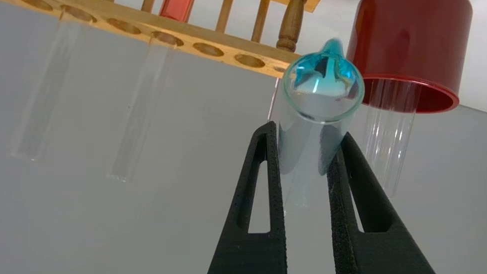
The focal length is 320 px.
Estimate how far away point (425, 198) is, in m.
0.480
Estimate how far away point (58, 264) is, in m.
0.396
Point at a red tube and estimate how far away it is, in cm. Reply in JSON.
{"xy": [410, 33], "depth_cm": 19.8}
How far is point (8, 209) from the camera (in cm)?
38.7
